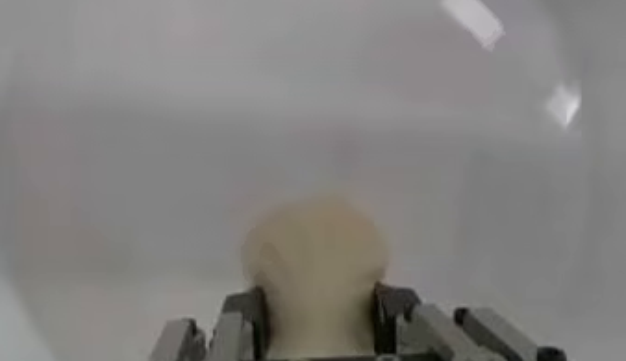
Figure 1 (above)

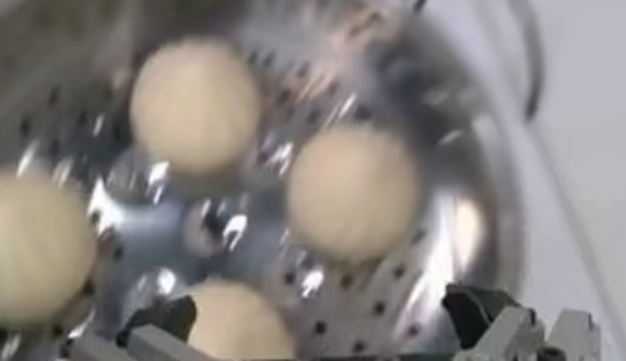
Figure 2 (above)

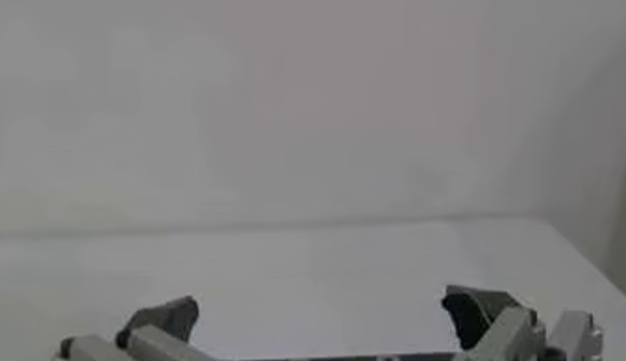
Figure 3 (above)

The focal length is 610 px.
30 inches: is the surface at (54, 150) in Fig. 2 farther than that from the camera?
No

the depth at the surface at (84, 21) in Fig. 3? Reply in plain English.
Measured from the camera, the surface at (84, 21) in Fig. 3 is 22.0 inches away.

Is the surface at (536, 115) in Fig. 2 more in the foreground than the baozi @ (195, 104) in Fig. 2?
No

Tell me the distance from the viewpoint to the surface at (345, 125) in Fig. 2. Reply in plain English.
The camera's distance to the surface at (345, 125) in Fig. 2 comes out to 14.8 inches.

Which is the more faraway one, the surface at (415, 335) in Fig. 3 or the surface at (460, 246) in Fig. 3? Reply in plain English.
Of the surface at (415, 335) in Fig. 3 and the surface at (460, 246) in Fig. 3, the one with the larger depth is the surface at (460, 246) in Fig. 3.

